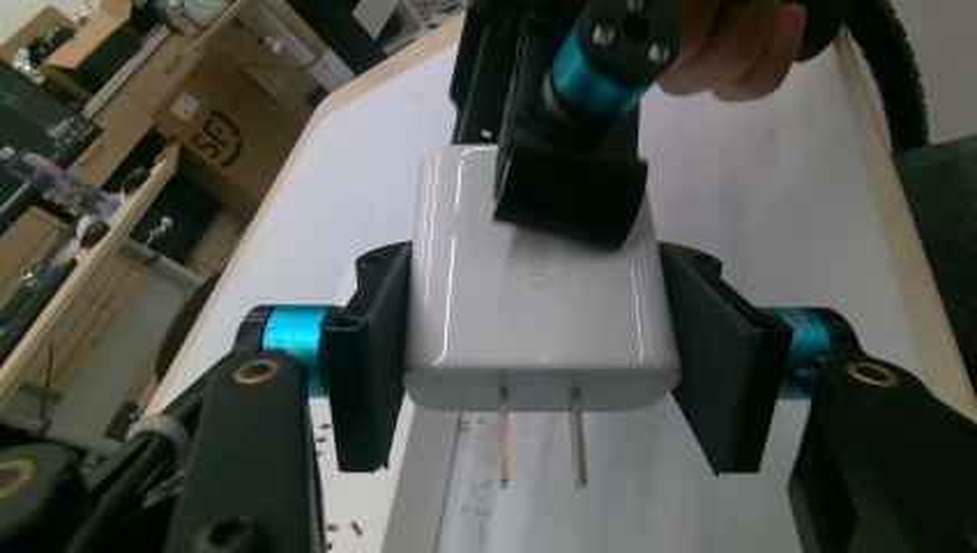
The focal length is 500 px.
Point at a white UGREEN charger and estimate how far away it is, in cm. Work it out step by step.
Position in the image: (540, 321)
Endpoints: (411, 278), (662, 278)
Size in pixels = 662 - 411 = 251 px
True size ≈ 4.6 cm
Depth = focal length * true size / size in pixels = 500 * 4.6 / 251 = 9.2 cm
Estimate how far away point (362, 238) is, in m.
0.376
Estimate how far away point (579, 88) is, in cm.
8.2
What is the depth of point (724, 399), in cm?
7.6
